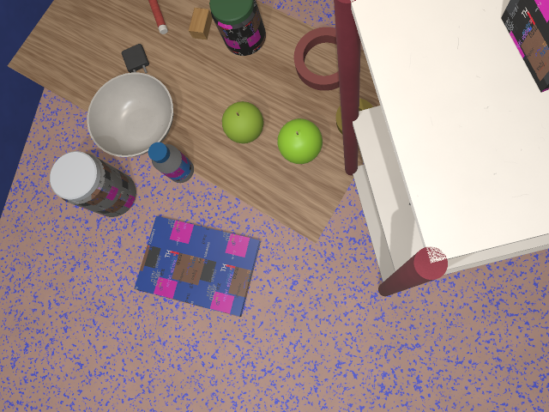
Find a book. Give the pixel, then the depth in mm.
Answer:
(198,265), 798 mm

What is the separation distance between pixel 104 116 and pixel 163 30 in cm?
19.3

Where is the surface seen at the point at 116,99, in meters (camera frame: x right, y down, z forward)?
(-0.280, -0.188, 0.874)

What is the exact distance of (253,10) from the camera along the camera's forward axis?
0.785 m

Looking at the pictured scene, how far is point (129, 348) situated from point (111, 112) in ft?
1.336

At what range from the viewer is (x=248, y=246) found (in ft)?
2.597

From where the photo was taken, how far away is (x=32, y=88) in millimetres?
1144

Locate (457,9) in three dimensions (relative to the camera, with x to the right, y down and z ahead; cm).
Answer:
(12.8, -13.7, 33.3)

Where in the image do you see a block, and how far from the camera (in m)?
[200, 23], 0.874 m

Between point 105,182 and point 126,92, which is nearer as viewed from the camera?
point 105,182

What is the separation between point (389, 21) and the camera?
1.113 feet

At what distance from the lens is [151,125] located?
873mm

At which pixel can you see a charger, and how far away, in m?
(135, 58), 0.895 m

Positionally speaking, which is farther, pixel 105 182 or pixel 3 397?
pixel 3 397

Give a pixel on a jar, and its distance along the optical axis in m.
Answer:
(92, 184), 0.724 m

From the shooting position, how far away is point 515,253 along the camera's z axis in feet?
2.377

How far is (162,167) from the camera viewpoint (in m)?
0.769

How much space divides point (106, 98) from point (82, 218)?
0.214 metres

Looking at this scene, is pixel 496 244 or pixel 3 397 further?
pixel 3 397

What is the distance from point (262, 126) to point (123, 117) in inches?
10.33

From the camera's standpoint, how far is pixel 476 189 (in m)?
0.306
